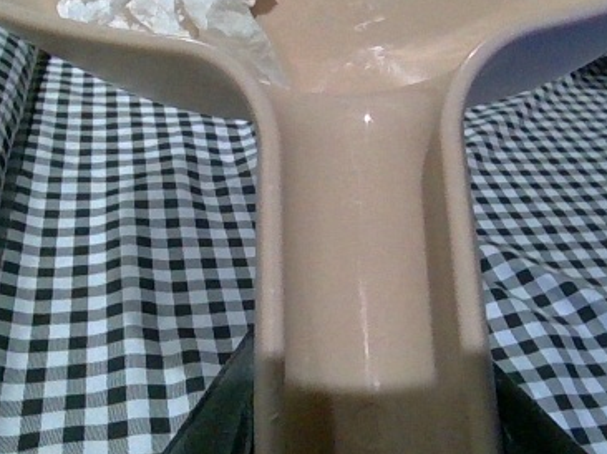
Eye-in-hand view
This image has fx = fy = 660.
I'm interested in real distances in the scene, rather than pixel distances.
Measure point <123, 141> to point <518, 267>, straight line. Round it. about 13 inches
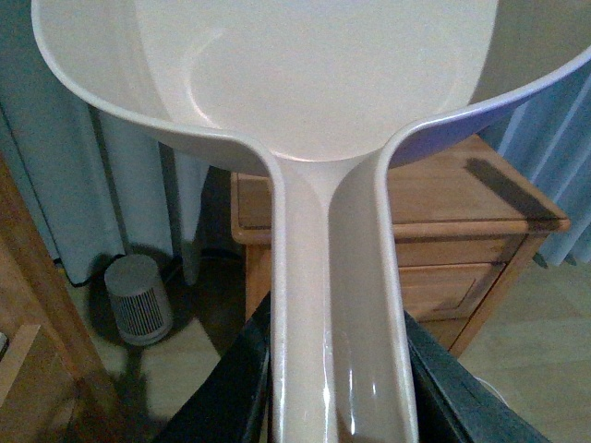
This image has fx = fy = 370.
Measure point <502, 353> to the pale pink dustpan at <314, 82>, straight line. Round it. about 40 inches
